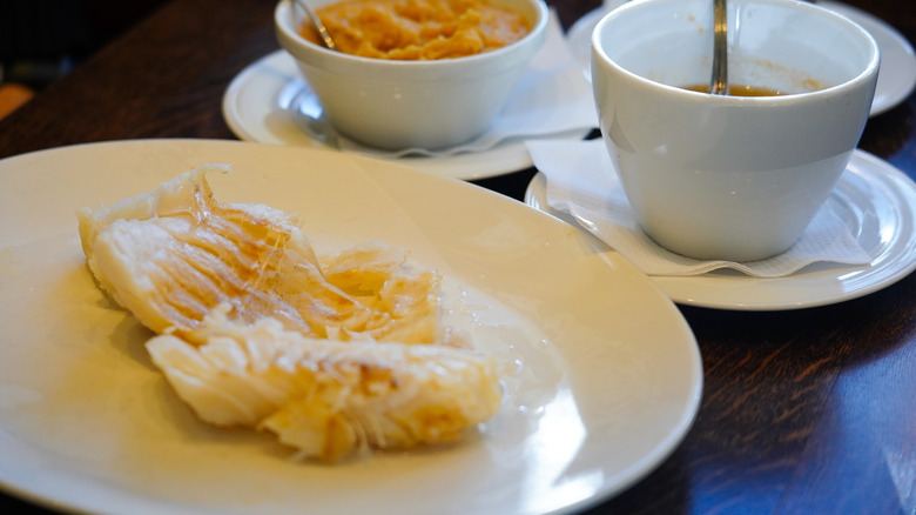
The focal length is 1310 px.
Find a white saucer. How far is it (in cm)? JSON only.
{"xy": [280, 128], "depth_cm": 52.7}
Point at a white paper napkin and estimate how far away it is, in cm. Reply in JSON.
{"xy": [622, 231], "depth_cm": 45.2}
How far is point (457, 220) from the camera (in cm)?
44.3
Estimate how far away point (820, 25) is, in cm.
45.8
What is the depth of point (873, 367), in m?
0.402
